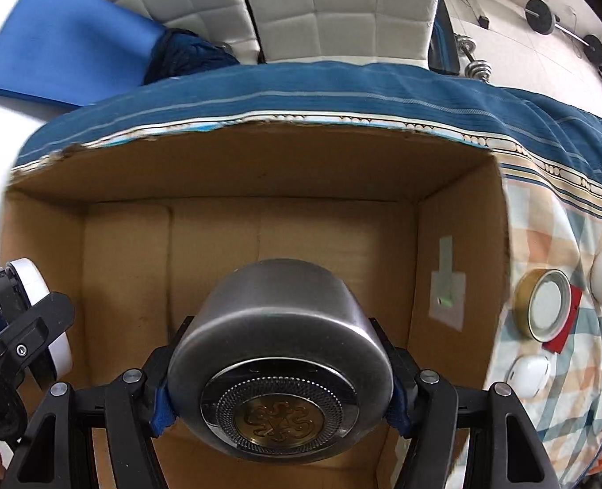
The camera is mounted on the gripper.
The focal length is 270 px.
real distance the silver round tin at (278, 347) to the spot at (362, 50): 65.3cm
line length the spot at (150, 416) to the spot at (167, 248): 17.1cm
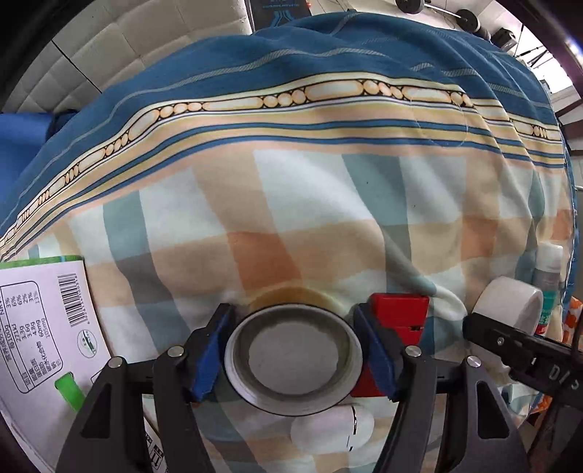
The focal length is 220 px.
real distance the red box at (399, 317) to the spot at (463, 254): 6.2cm
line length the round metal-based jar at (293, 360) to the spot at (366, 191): 8.6cm
